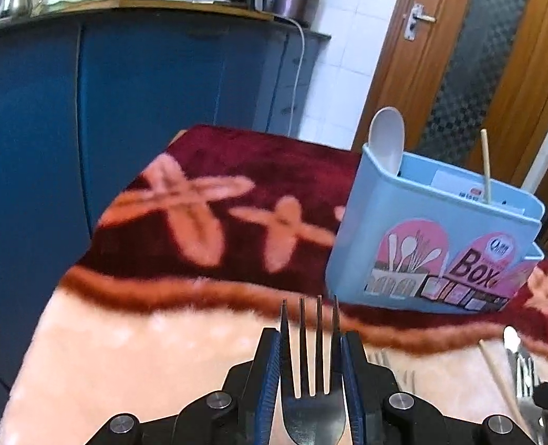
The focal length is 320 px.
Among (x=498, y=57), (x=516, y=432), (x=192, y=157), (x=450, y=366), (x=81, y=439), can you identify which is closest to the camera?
(x=516, y=432)

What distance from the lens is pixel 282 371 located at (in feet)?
0.383

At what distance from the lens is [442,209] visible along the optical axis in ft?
0.612

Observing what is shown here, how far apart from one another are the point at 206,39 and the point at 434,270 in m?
0.787

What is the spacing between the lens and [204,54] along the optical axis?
2.495ft

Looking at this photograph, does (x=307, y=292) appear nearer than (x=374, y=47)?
Yes

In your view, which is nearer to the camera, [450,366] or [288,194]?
[450,366]

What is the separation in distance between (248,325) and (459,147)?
57.73 inches

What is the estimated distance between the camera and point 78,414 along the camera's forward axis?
0.422ft

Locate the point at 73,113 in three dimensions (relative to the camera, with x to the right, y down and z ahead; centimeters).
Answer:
(-38.0, -21.1, 50.4)

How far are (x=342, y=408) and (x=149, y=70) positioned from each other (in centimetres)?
72.7

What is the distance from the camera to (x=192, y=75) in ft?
2.506

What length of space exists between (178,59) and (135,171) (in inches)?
11.20

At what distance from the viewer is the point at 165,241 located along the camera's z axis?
25.4 cm

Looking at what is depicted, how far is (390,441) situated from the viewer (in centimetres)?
6.1

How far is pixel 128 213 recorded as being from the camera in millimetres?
273

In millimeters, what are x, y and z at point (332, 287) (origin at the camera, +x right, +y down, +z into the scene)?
(45, 51, 248)

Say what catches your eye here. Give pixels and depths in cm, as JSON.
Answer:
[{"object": "fork", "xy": [313, 400], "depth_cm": 10.7}]
